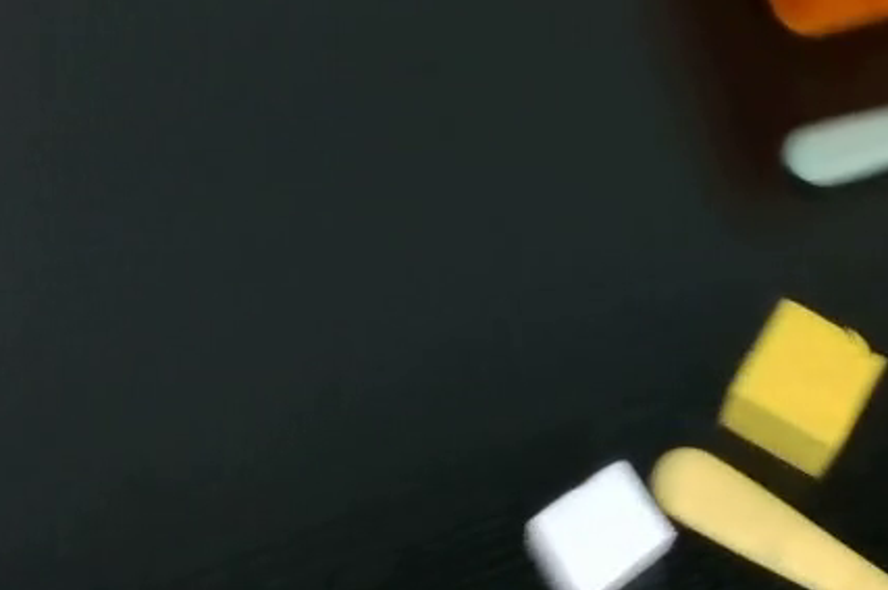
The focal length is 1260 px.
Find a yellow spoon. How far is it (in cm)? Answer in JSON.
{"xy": [797, 551], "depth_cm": 38.3}
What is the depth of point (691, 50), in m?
0.474
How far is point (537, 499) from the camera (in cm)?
38.5
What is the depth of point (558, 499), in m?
0.385
